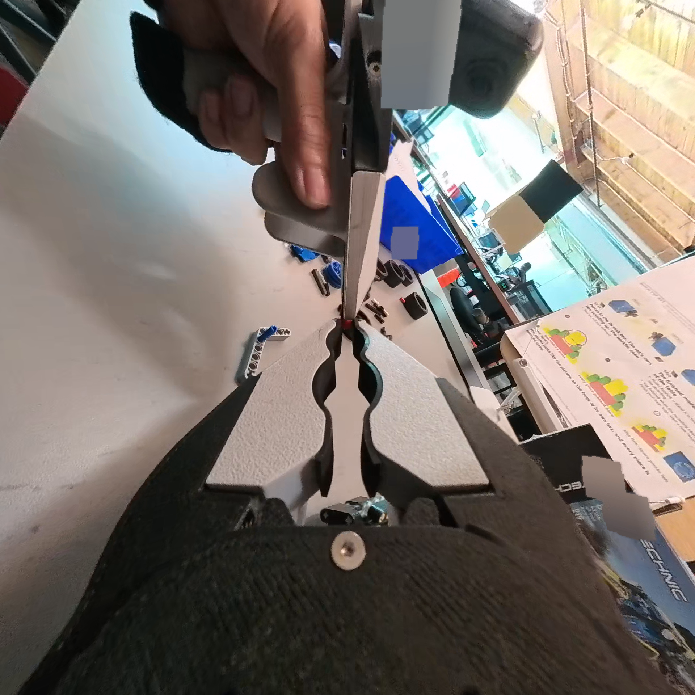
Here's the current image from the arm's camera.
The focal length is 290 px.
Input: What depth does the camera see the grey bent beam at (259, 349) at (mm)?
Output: About 204mm from the camera.
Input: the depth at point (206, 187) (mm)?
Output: Estimated at 257mm.
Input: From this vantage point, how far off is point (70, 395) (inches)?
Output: Estimated at 4.8in.
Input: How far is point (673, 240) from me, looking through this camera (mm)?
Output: Roughly 4565mm.
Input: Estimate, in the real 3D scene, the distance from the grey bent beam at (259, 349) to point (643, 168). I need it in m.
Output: It comes to 7.079m.
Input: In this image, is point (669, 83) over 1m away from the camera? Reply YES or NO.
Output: YES
